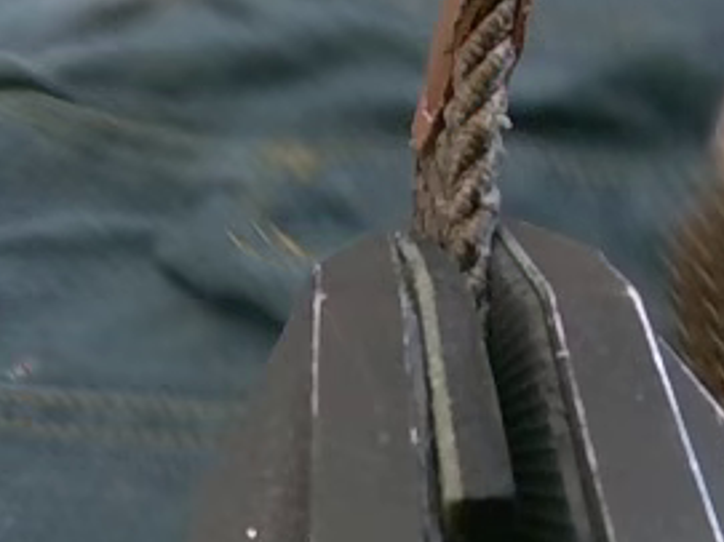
| farther item, the surface at (x=287, y=436) vs the braided belt at pixel (x=460, y=124) | braided belt at pixel (x=460, y=124) |
| d(the surface at (x=308, y=36), the braided belt at pixel (x=460, y=124)) (inches) | 8.4 |
| distance from camera to the surface at (x=351, y=521) (inches) | 2.3 |
| estimated depth of the surface at (x=41, y=321) (inches) | 9.9 |
| the surface at (x=308, y=36) camera depth (inches) | 11.6 |
| straight-line distance the surface at (x=287, y=436) to the surface at (x=41, y=321) (inches) | 7.9 |
| true distance the surface at (x=479, y=540) to the surface at (x=351, y=521) (inches) | 0.3 |
